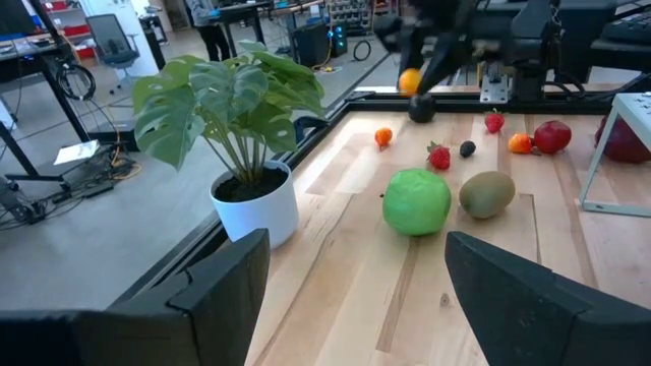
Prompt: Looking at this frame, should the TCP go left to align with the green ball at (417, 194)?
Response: Nope

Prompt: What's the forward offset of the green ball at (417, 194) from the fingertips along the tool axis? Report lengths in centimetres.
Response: 23.2 centimetres

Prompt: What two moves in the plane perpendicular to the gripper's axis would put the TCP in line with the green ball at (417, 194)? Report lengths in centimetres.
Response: 8.4 centimetres right, 7.3 centimetres down

